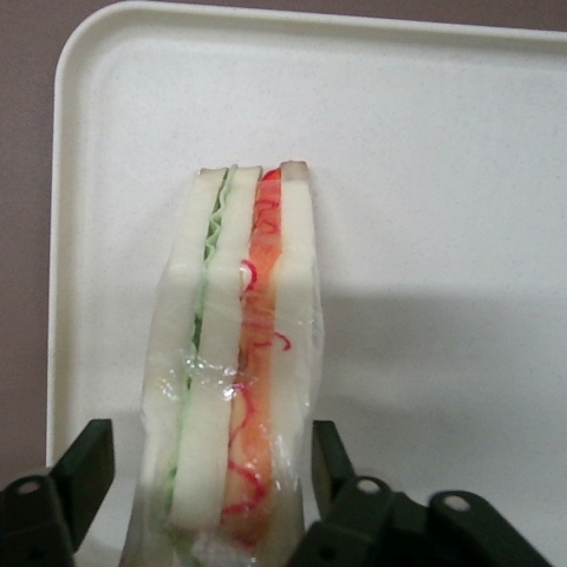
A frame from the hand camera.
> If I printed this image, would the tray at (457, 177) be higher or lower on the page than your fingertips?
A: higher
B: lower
A
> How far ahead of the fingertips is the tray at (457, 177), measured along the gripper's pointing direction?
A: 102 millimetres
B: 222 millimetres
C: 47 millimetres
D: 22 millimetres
C
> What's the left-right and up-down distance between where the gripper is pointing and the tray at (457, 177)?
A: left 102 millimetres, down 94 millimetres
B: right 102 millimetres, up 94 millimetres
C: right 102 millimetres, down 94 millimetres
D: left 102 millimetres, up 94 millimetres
B
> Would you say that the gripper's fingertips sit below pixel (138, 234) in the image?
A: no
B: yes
B
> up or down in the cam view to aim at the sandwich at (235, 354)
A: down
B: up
B
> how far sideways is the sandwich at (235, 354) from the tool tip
right 8 millimetres
